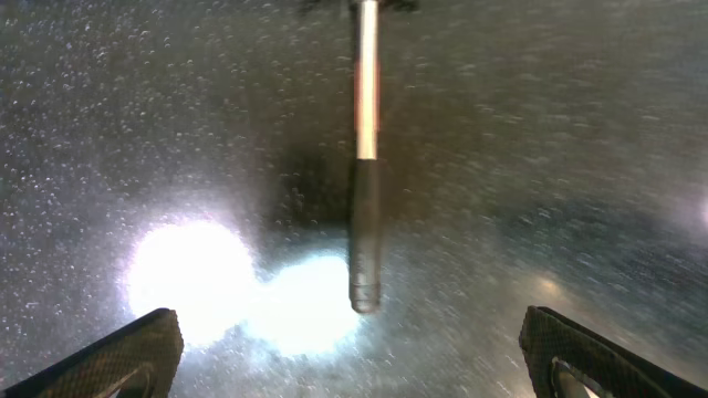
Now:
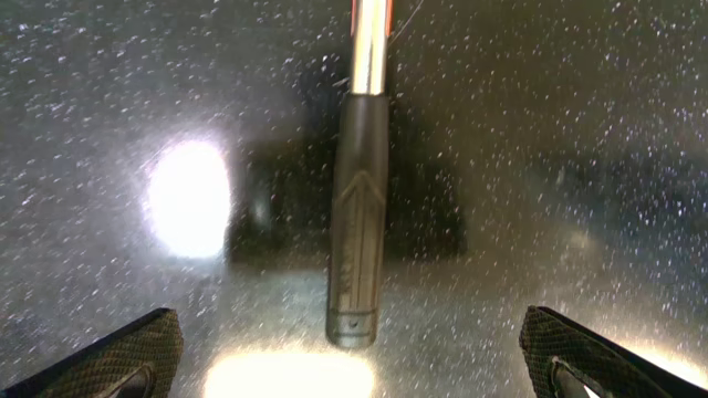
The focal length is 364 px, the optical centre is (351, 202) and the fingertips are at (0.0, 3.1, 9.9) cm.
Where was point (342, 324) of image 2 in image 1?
[359, 293]
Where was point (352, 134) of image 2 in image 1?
[364, 186]
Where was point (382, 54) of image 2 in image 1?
[376, 129]
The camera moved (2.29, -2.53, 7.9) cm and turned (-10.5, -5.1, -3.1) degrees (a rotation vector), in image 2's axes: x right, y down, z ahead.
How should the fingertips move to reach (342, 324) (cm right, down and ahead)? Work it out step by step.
Match in image 1: (359, 293)
Lens distortion: small
Without the rotation = (359, 293) rotated by (10.5, 5.1, 3.1) degrees = (388, 226)
Disparity in y = 226 - 324 = -98 px
Pixels from centre = 226 - 202 = 24 px
Depth = (focal length * move down - pixels from centre * move ahead) / disparity = (364 * (-2.53) - 24 * 7.9) / (-98) = (-920.92 - 189.6) / (-98) = -1110.52 / (-98) = 11.3 cm
Right of the camera = (x - centre x) * depth / focal length = (342 - 351) * 11.3 / 364 = -0.3 cm
Down from the camera = (y - centre y) * depth / focal length = (324 - 202) * 11.3 / 364 = 3.8 cm
From the fingertips = (right, down, depth) - fingertips = (-0.3, 3.8, 11.3) - (0.0, 3.1, 9.9) = (-0.3, 0.7, 1.4) cm
Would closing now pinch that exact spot? maybe
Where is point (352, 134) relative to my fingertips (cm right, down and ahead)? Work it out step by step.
Match in image 1: (364, 186)
Lens distortion: small
Without the rotation = (364, 186) rotated by (10.5, 5.1, 3.1) degrees = (400, 119)
Disparity in x = 400 - 352 = 48 px
Pixels from centre = 400 - 351 = 49 px
Depth = (focal length * move right - pixels from centre * move ahead) / disparity = (364 * 2.29 - 49 * 7.9) / 48 = (833.56 - 387.1) / 48 = 446.46 / 48 = 9.3 cm
Right of the camera = (x - centre x) * depth / focal length = (352 - 351) * 9.3 / 364 = 0.0 cm
Down from the camera = (y - centre y) * depth / focal length = (134 - 202) * 9.3 / 364 = -1.7 cm
From the fingertips = (right, down, depth) - fingertips = (0.0, -1.7, 9.3) - (0.0, 3.1, 9.9) = (0.0, -4.8, -0.6) cm
Would closing now pinch that exact spot? no
